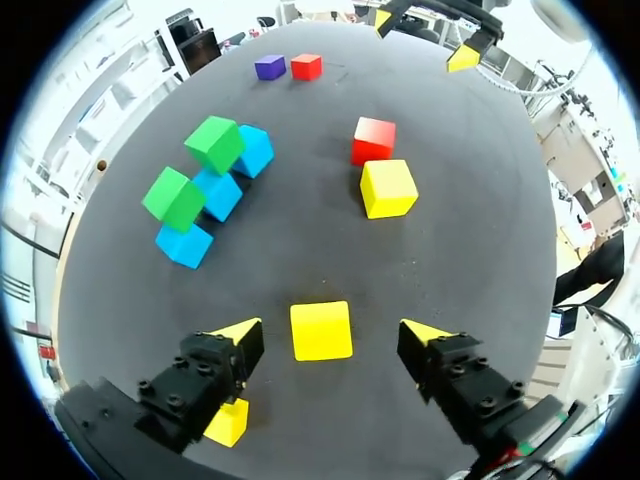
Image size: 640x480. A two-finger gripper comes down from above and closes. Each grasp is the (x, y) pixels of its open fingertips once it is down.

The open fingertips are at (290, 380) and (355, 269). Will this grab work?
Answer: Yes

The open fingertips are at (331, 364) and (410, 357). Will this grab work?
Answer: No

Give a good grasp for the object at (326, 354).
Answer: [[281, 328], [364, 325]]

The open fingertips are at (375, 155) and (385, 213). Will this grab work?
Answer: No

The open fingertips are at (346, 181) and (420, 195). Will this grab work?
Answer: Yes

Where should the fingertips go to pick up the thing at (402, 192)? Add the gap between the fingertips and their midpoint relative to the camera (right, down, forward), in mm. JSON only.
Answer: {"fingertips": [[350, 223], [420, 183]], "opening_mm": 68, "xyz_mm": [44, -32, 149]}

